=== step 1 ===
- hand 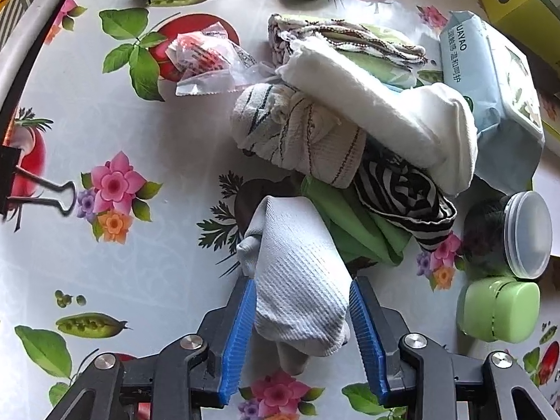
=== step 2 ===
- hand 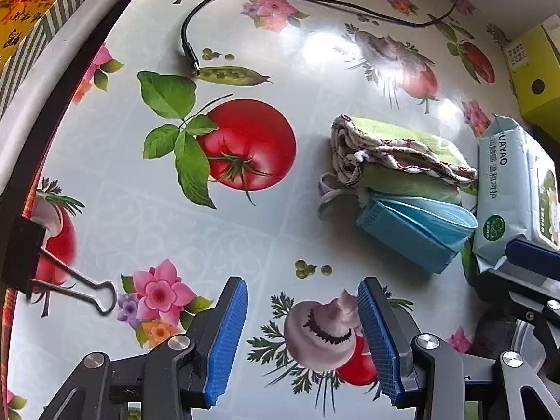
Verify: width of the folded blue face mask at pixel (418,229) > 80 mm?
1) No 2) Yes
1
